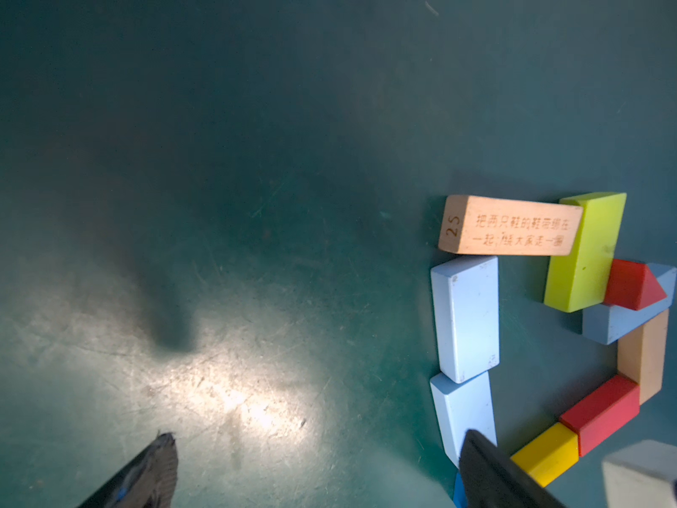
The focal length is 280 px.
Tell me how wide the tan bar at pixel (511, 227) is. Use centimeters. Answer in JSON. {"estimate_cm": 2.5}
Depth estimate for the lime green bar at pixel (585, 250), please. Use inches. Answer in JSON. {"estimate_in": 6.0}
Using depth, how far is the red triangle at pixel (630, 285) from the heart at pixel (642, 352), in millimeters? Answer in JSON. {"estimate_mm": 79}
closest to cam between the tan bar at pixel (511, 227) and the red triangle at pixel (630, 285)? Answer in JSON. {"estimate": "tan bar"}
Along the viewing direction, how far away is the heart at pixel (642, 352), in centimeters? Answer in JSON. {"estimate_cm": 19.5}
